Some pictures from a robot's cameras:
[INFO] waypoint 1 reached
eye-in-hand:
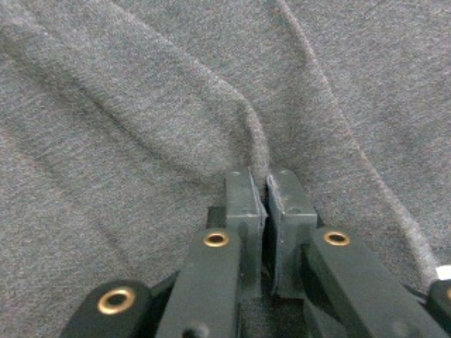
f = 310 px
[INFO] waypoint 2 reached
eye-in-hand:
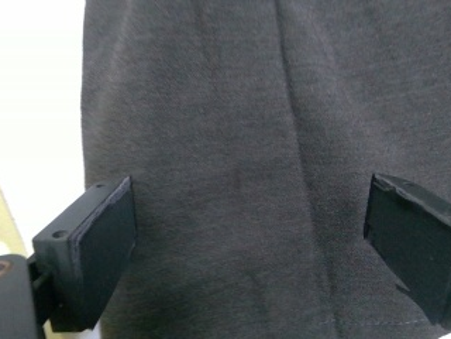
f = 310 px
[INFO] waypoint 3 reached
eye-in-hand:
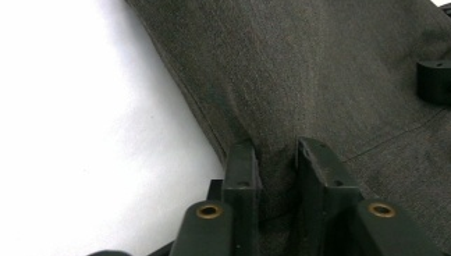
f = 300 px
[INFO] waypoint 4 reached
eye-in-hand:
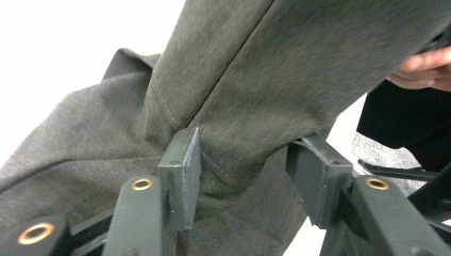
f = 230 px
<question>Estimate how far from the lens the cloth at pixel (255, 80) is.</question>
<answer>9.3 cm.</answer>
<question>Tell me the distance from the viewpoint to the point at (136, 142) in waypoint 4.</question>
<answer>14.9 cm.</answer>
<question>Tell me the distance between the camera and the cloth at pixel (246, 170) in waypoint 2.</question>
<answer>11.1 cm.</answer>
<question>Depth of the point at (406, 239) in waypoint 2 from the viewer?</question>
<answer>8.0 cm.</answer>
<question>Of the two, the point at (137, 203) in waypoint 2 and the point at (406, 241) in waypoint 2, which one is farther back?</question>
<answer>The point at (137, 203) in waypoint 2.</answer>
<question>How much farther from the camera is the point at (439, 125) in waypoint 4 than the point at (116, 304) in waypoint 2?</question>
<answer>93.3 cm.</answer>
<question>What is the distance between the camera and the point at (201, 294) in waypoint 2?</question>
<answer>10.2 cm.</answer>
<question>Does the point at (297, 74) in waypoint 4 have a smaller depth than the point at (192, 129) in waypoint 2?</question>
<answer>Yes.</answer>
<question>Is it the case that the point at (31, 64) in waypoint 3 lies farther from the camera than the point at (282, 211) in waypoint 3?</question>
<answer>Yes.</answer>
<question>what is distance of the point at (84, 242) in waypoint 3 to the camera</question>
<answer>12.3 cm.</answer>
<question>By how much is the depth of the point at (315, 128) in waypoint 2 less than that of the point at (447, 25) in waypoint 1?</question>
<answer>2.2 cm.</answer>
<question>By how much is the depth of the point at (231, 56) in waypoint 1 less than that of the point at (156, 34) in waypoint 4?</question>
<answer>19.5 cm.</answer>
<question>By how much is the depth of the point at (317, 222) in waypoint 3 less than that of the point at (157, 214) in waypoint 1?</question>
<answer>4.4 cm.</answer>
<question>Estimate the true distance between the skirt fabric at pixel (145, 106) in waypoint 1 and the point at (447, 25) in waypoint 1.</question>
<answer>14.4 cm.</answer>
